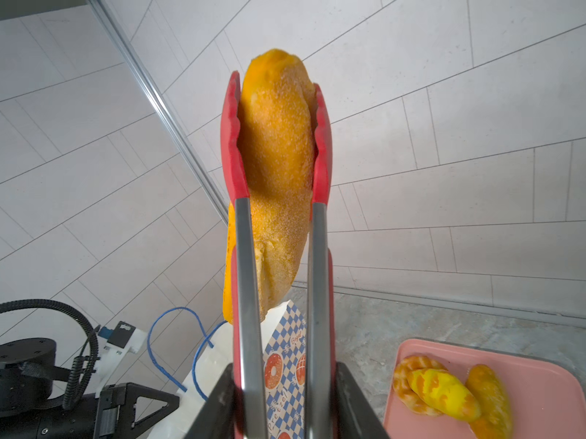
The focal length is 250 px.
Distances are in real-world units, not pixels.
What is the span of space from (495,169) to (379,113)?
0.689 ft

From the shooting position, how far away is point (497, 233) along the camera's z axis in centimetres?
47.9

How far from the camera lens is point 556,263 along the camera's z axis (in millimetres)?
453

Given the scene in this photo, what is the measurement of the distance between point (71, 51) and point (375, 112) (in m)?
0.758

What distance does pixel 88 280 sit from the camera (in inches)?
24.15

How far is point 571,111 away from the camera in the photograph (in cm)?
35.0

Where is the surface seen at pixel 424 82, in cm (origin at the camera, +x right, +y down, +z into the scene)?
(20.8, -20.1, 41.5)

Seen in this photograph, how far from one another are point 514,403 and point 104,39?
3.884 feet

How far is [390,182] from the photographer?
0.536 metres

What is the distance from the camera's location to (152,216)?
0.741 meters

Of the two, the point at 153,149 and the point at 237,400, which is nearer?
the point at 237,400

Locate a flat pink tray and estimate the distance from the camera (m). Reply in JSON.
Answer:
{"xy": [556, 379], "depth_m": 0.402}

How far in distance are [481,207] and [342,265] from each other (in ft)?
1.251

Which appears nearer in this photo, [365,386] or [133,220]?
[365,386]

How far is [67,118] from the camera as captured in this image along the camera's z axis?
617mm

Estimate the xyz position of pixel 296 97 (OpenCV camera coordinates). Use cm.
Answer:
(0.1, -5.8, 13.0)

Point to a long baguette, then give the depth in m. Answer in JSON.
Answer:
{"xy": [275, 152], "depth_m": 0.132}

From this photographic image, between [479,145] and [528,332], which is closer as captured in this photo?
[479,145]

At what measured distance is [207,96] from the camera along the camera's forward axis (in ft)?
2.177
